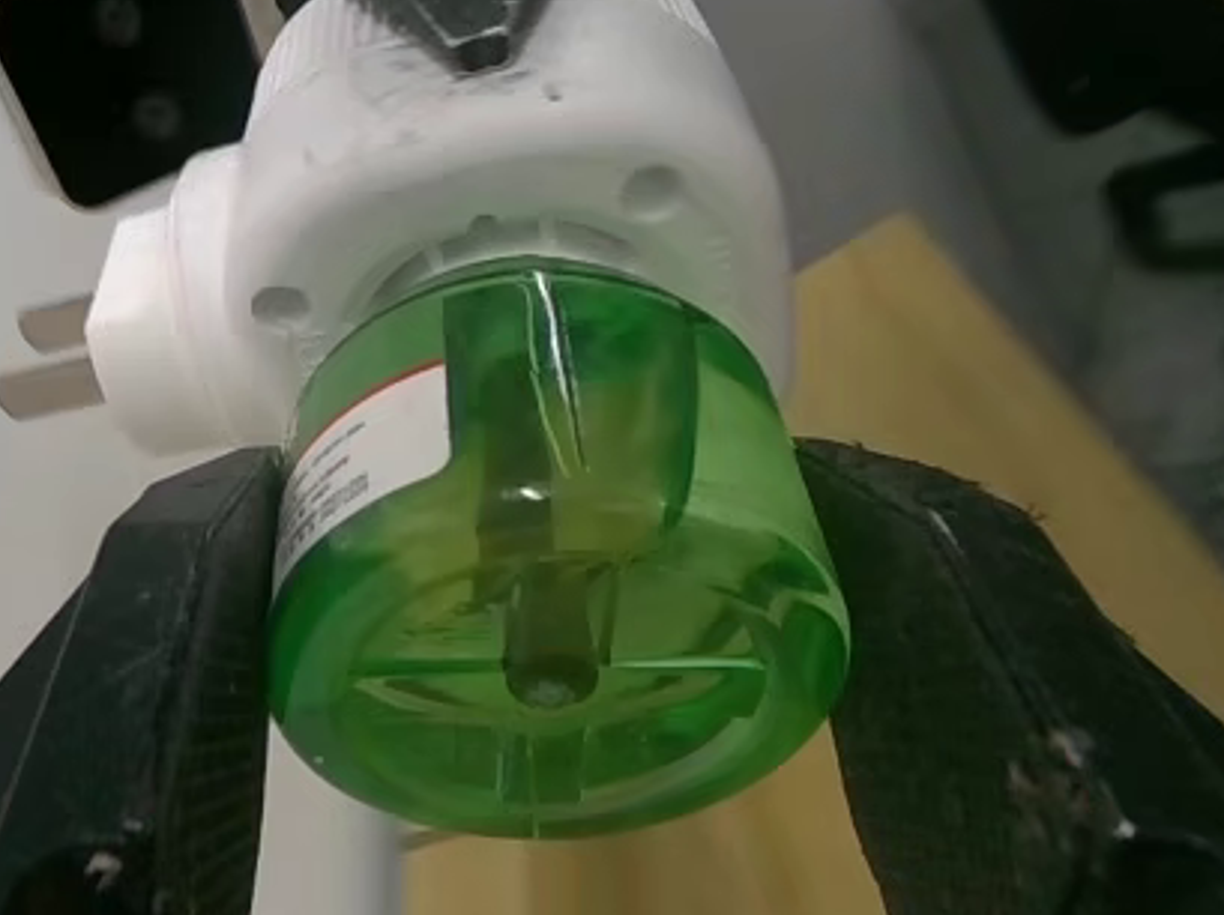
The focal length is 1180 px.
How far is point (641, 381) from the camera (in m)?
0.083
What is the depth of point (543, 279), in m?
0.092
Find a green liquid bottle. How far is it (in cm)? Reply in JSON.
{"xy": [558, 620], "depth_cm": 7.9}
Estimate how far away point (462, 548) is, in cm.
7.5
